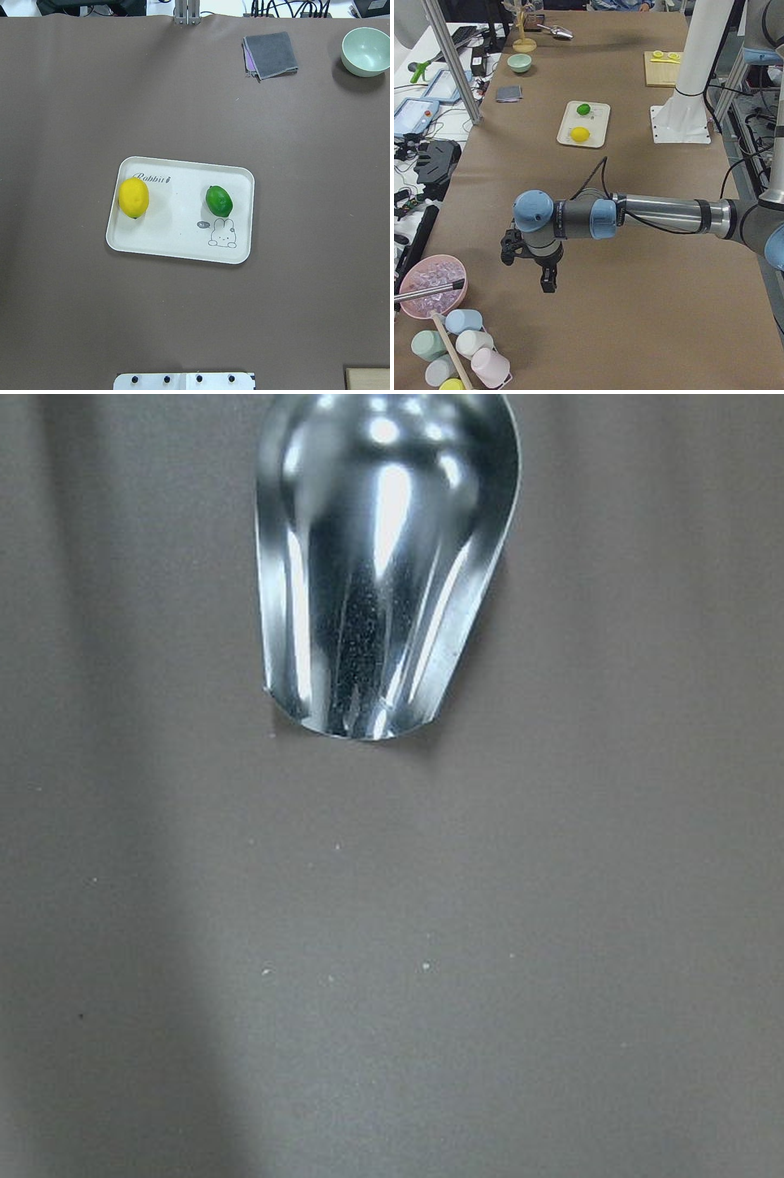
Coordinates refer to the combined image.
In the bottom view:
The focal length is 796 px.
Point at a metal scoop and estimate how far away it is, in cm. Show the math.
Pixel: (382, 566)
Edge pixels: (257, 568), (495, 568)
Span in pixels = 495 − 257 = 238 px
Physical span ≈ 9.1 cm
Depth = focal length × physical span / span in pixels = 796 × 9.1 / 238 = 30.4 cm
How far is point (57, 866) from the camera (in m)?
0.329
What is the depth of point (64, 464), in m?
0.321
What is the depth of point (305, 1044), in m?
0.337
